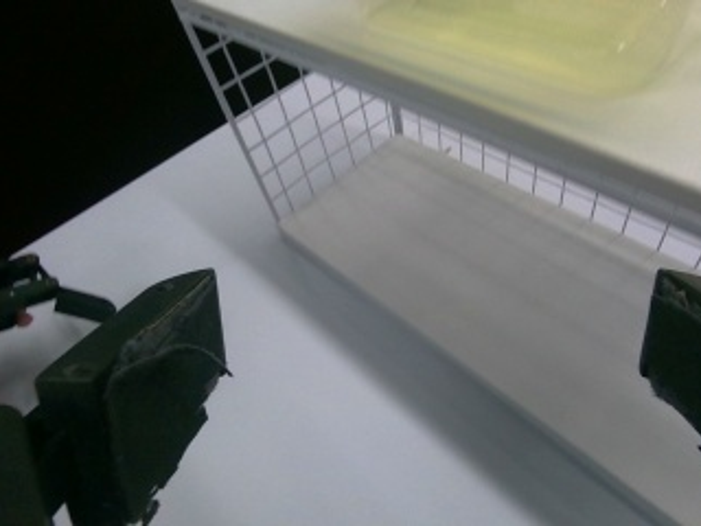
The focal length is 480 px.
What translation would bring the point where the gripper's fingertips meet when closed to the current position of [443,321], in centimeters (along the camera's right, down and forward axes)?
(4.5, 3.3, 20.6)

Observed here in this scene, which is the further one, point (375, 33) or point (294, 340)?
point (294, 340)

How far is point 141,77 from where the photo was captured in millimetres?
626

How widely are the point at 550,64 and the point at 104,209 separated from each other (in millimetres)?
480

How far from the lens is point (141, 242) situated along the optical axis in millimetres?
464

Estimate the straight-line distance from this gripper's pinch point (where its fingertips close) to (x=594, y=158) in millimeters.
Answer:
63

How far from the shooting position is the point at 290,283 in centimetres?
39.1

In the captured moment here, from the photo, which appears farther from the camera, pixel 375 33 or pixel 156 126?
pixel 156 126

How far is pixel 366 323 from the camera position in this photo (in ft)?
1.144

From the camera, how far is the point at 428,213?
15.17 inches

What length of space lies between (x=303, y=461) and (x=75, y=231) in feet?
1.153

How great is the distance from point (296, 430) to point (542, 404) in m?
0.153

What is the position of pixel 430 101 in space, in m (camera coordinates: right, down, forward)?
(0.028, -0.057, 0.166)

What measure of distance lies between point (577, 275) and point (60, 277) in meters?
0.444

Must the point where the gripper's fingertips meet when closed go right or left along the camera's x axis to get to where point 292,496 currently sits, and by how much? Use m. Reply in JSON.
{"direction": "left", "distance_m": 0.052}

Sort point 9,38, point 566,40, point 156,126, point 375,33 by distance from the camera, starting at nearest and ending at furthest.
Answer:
point 566,40, point 375,33, point 9,38, point 156,126

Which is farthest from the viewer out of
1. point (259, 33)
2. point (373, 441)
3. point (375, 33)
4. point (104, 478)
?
point (373, 441)

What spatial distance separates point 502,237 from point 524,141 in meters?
0.219

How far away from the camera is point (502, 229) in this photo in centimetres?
35.8

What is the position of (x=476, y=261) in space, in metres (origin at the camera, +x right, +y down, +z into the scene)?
(0.093, -0.001, 0.343)

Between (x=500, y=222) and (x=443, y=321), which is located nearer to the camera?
(x=443, y=321)

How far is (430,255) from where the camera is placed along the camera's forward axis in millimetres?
357

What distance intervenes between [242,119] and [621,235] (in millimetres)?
424

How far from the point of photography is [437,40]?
0.594ft

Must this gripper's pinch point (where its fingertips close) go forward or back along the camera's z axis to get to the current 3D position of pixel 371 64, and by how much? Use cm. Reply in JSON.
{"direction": "forward", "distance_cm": 7.0}

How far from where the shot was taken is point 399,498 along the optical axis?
26.9cm

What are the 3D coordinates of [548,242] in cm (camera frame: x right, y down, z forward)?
(14.6, -1.5, 33.9)
